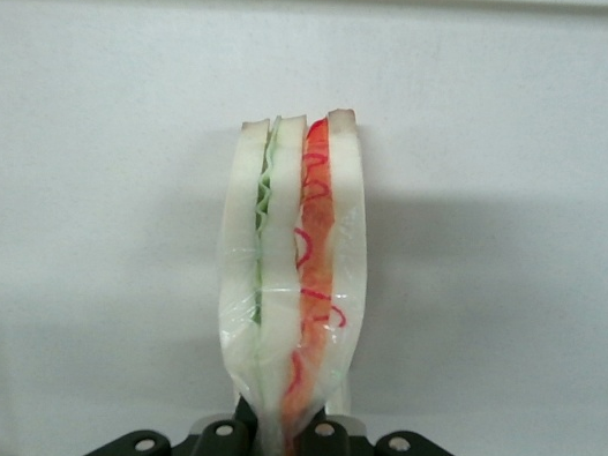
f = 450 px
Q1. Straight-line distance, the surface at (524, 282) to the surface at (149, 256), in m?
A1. approx. 0.190 m

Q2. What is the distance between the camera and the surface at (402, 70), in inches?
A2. approx. 8.0 in

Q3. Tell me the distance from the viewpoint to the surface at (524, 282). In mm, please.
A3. approx. 224 mm

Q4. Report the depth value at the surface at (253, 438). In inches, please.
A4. approx. 4.8 in

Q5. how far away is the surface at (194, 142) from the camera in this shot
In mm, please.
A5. approx. 211 mm

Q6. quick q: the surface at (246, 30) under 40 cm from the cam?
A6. yes

